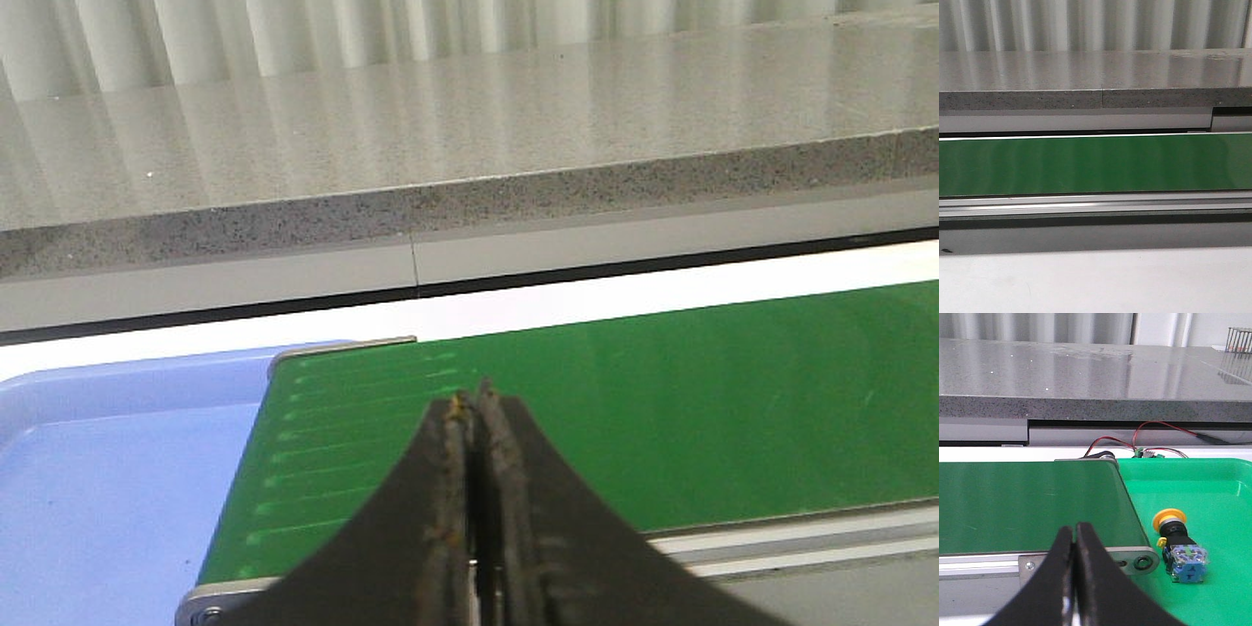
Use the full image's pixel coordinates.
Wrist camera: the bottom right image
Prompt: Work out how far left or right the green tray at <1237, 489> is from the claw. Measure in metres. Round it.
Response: Right by 0.24 metres

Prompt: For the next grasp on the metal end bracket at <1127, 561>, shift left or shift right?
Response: Right

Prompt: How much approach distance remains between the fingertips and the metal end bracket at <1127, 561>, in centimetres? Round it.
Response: 12 centimetres

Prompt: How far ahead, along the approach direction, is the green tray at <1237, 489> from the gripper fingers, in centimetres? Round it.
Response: 33 centimetres

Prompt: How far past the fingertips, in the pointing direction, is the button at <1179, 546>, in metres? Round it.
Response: 0.18 metres

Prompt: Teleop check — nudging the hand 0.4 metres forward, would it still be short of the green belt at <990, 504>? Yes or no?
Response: No

